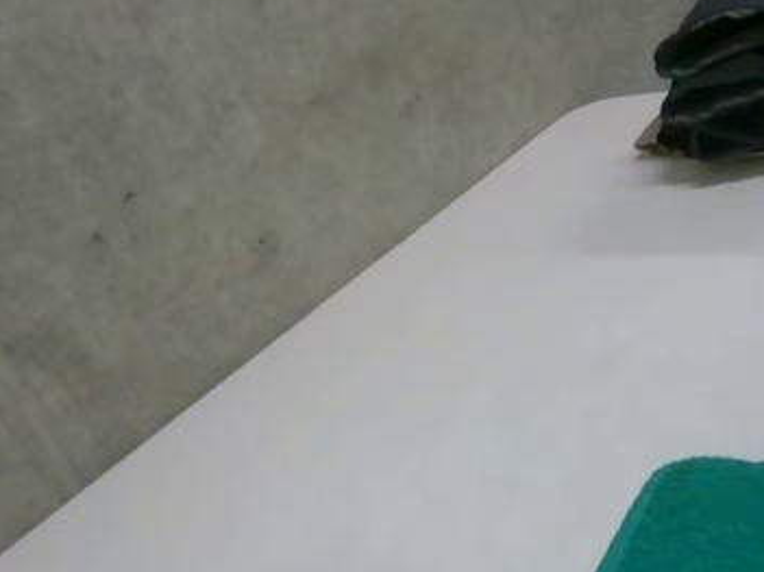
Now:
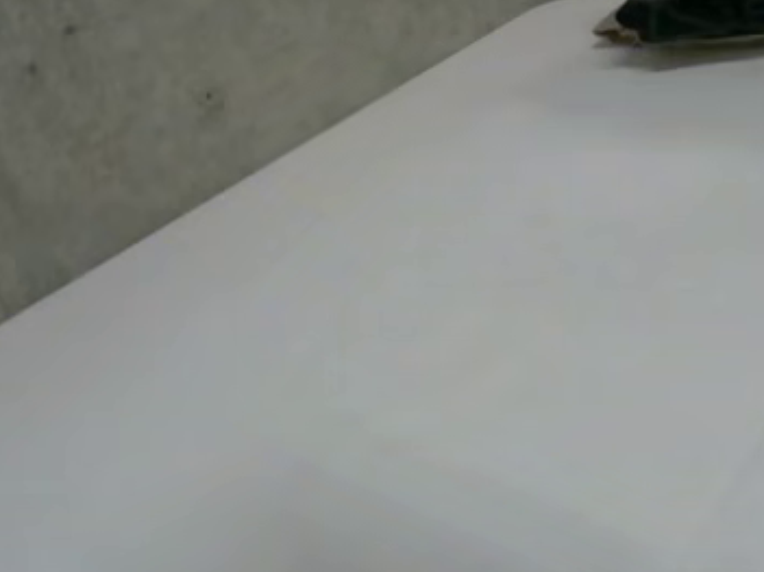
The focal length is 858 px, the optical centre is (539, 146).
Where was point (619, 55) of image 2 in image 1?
[660, 169]
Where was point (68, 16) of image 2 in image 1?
[127, 182]
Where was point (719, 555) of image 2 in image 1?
out of view
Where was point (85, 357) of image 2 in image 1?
[169, 533]
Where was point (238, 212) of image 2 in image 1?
[301, 358]
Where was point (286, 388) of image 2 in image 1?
[377, 567]
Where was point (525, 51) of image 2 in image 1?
[565, 165]
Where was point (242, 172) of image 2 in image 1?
[299, 313]
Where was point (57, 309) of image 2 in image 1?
[133, 476]
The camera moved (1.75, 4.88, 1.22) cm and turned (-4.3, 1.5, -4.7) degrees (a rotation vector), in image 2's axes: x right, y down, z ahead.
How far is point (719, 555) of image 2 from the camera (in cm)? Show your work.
In image 1: out of view, so can't triangulate
Depth ≈ 26.1 cm
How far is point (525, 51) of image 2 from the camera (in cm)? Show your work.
In image 1: (565, 165)
Lens distortion: small
With the camera's turn undone = (565, 165) rotated by (4.3, -1.5, 4.7) degrees = (544, 102)
Disparity in y = 102 − 51 = 51 px
Pixels from centre = 102 − 146 = -44 px
Depth = (focal length × move down − pixels from centre × move ahead) ÷ disparity = (858 × 4.88 − (-44) × 1.22) ÷ 51 = (4187.04 − (-53.68)) ÷ 51 = 4240.72 ÷ 51 = 83.2 cm
